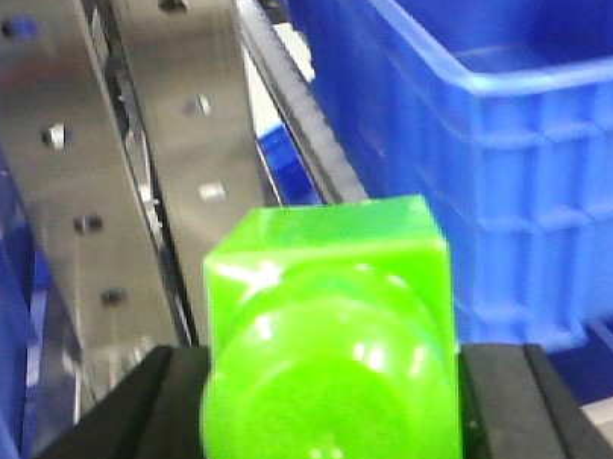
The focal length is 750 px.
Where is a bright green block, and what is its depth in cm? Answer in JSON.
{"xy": [330, 427], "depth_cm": 8.5}
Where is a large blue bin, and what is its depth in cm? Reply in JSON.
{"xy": [600, 71], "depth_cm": 33.8}
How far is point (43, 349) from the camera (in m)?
0.41
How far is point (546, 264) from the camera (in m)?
0.40
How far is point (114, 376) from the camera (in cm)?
41.8
